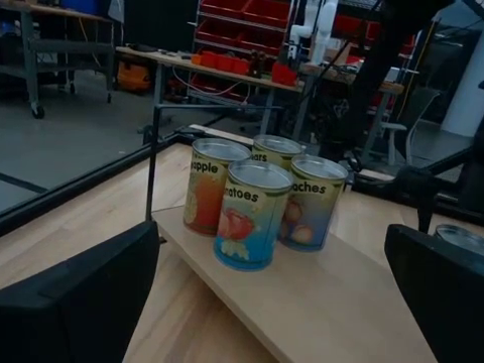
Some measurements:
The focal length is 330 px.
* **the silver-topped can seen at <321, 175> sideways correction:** right: 6.6 centimetres
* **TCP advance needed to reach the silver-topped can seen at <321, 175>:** 24.2 centimetres
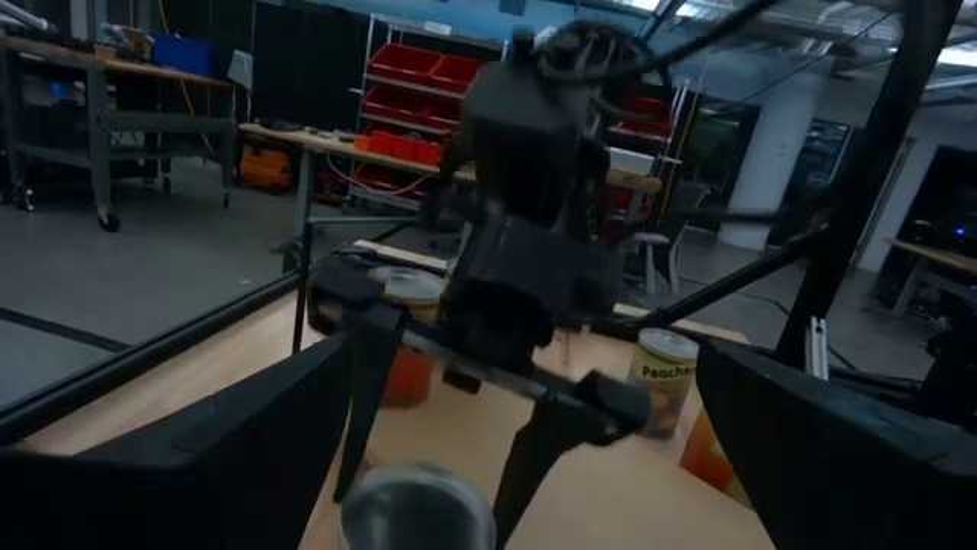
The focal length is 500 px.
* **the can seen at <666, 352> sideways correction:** right: 16.9 centimetres
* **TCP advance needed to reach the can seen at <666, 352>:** 35.7 centimetres
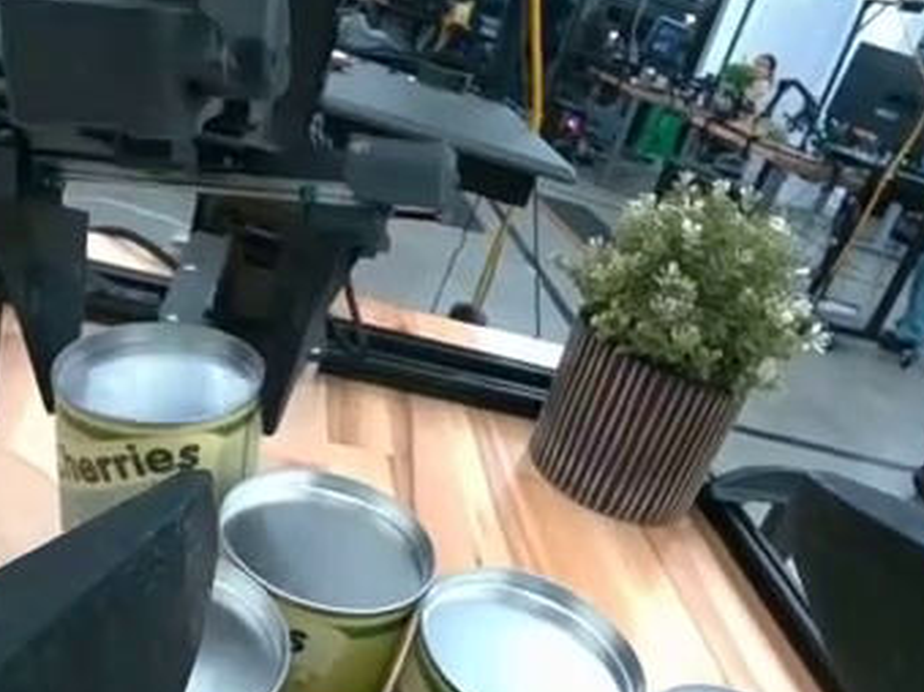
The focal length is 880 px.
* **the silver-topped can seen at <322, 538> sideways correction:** left: 4.5 centimetres
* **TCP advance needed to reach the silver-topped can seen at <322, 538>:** 13.6 centimetres
